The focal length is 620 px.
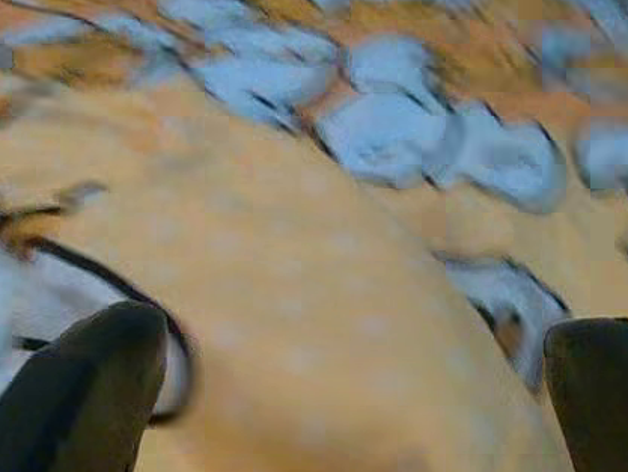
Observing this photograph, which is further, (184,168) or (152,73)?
(152,73)

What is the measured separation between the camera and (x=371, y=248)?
253 mm

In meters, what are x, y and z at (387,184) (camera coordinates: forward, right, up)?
(0.376, 0.045, 0.030)

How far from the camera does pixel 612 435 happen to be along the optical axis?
8.2 centimetres

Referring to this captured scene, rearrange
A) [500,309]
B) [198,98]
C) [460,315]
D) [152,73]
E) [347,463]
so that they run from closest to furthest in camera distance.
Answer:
[347,463] < [460,315] < [500,309] < [198,98] < [152,73]

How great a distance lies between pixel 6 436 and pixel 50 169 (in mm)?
266

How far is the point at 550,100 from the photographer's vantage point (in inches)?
20.08

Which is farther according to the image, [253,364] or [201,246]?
[201,246]

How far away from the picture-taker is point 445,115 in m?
0.461

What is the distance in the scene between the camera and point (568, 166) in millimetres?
417

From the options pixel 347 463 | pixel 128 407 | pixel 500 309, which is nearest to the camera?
pixel 128 407

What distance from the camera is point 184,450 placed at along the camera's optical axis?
19.7 centimetres

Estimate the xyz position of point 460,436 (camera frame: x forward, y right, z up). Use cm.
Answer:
(18.1, 4.4, -6.1)

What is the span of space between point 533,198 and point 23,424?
359mm

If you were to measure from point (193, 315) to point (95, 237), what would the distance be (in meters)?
0.067

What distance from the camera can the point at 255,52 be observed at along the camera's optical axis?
532mm

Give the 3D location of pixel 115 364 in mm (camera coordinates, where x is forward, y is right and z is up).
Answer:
(80, -26, -17)

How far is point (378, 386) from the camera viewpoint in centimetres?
19.1

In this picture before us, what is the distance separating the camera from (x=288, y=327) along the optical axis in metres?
0.210

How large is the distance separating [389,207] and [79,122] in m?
0.179

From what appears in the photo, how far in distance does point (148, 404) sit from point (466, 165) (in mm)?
337

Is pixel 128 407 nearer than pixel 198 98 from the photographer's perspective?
Yes

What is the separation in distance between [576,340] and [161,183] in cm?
22.5
